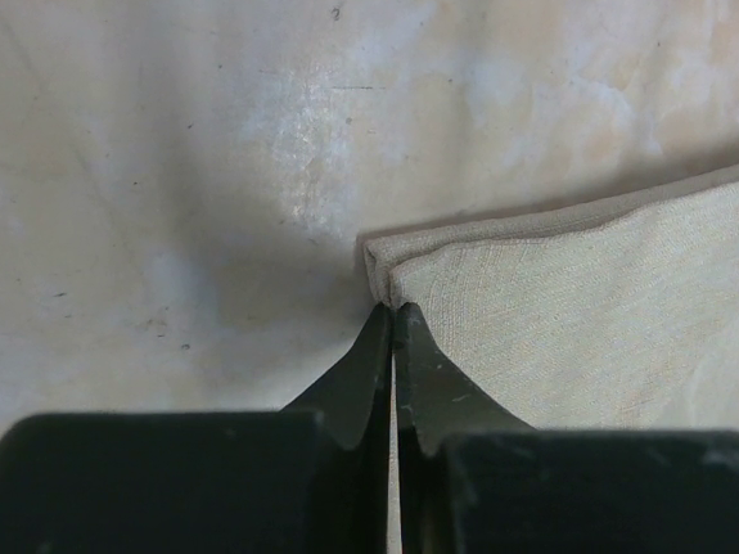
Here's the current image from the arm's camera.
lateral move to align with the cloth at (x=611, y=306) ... Right by 81 mm.
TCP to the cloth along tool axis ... 35 mm.
